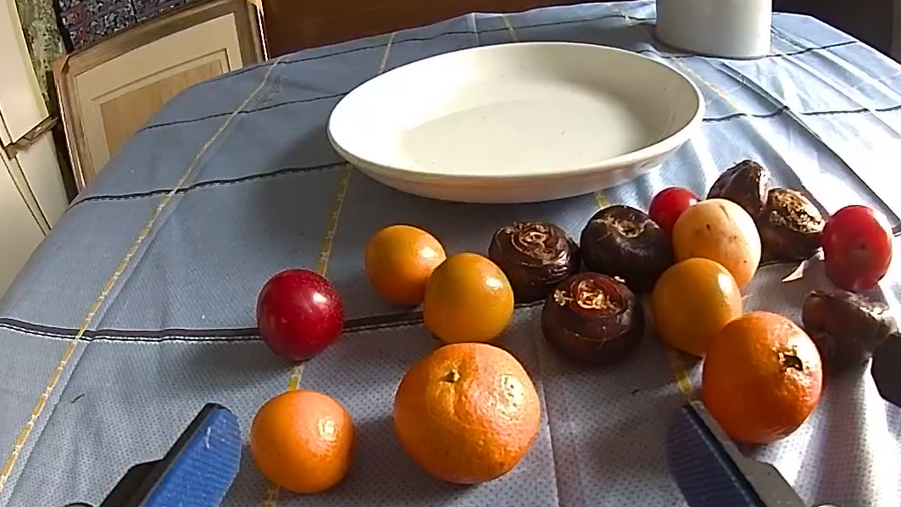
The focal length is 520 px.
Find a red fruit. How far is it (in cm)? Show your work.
Pixel: (301, 312)
Edge pixels: (274, 276), (322, 349)
Apparent span = sqrt((322 - 274)^2 + (349 - 276)^2) = 87 px
Real span: about 3.9 cm
Depth = focal length * real span / apparent span = 520 * 3.9 / 87 = 23.3 cm
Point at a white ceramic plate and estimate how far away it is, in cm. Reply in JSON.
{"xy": [518, 120], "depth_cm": 37.1}
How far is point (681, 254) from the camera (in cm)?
21.3
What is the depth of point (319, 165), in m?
0.373
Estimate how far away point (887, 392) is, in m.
0.137
